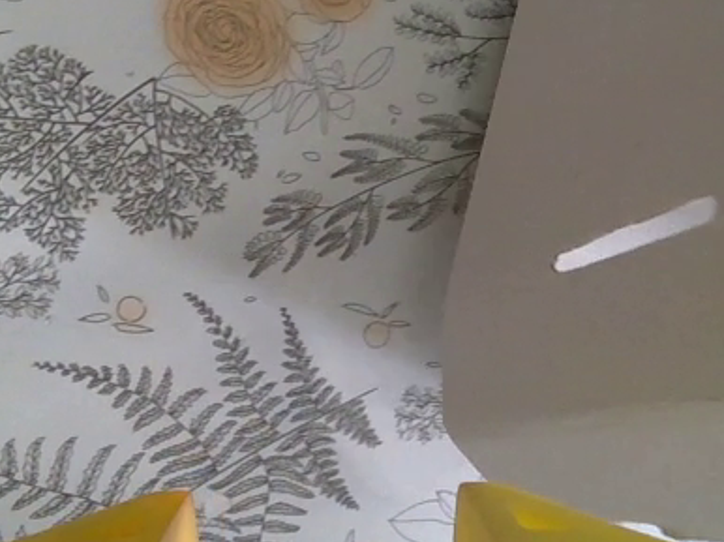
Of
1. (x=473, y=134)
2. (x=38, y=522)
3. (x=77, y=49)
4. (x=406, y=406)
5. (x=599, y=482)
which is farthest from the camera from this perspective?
(x=473, y=134)

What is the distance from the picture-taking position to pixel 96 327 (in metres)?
0.192

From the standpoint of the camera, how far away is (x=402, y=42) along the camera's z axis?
24.6cm

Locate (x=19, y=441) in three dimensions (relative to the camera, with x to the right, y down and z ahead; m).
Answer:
(-0.087, 0.043, 0.180)

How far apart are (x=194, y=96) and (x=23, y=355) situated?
0.088m

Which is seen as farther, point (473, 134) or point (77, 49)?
point (473, 134)

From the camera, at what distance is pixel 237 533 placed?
198 millimetres

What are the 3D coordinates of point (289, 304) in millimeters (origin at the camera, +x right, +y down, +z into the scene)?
(-21, 10, 215)

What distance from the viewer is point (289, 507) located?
20.5cm

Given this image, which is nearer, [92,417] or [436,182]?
[92,417]

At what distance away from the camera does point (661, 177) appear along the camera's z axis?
14.1 centimetres

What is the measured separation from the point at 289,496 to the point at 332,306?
0.183 ft

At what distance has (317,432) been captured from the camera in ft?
0.695

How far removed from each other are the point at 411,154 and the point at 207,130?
0.068 meters

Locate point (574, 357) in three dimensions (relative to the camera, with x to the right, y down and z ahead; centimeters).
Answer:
(4.2, 1.7, 14.8)

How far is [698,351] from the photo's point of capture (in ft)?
0.397

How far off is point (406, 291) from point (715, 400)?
0.123 meters

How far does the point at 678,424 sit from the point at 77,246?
0.491 ft

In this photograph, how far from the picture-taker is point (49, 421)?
7.22 inches

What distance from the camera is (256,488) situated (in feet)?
0.663

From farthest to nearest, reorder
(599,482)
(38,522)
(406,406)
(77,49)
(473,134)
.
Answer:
1. (473,134)
2. (406,406)
3. (77,49)
4. (38,522)
5. (599,482)

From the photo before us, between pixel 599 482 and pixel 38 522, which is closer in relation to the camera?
pixel 599 482

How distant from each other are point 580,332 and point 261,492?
10.3cm
